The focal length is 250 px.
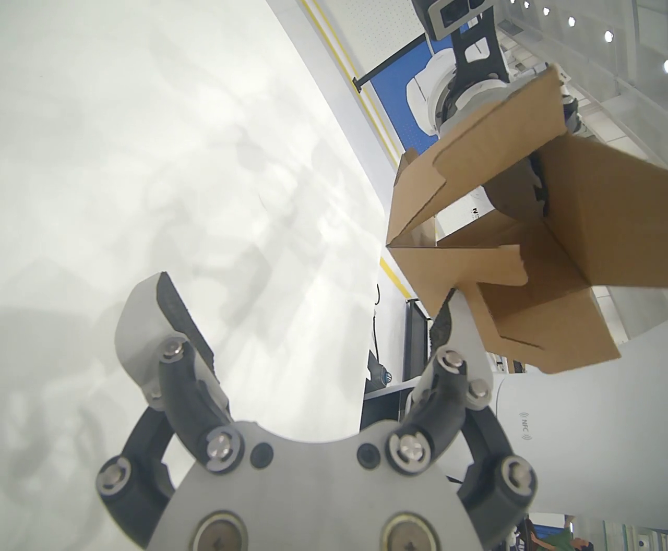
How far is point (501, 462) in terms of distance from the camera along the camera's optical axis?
6.1 cm

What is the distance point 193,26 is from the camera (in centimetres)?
25.6

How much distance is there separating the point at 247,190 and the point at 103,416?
0.233 m

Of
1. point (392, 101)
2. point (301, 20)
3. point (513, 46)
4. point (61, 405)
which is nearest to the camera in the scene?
point (61, 405)

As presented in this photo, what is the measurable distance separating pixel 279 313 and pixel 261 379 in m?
0.071

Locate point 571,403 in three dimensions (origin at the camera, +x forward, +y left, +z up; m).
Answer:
(0.324, -0.356, -0.174)

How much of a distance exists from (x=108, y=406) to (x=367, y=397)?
77.0cm

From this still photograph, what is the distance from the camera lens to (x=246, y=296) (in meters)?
0.249

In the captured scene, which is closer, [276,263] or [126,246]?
[126,246]

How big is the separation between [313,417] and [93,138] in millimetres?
329

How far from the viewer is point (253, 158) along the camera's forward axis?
0.967ft

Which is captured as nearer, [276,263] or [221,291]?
[221,291]

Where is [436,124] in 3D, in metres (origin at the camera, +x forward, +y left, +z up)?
(0.239, -0.115, 0.152)

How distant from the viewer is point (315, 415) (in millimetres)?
294

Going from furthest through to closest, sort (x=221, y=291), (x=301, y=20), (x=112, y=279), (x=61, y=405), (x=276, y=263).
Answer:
1. (x=301, y=20)
2. (x=276, y=263)
3. (x=221, y=291)
4. (x=112, y=279)
5. (x=61, y=405)

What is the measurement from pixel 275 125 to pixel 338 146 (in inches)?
7.51

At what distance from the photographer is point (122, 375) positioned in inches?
6.11

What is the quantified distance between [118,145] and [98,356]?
0.153m

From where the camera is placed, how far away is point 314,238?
36.6 centimetres

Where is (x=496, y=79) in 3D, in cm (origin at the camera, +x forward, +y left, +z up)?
(19.5, -14.9, 16.9)

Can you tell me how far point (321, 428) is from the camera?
0.974ft

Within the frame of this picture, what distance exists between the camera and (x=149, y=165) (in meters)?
0.196

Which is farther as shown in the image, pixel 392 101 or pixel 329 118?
pixel 392 101
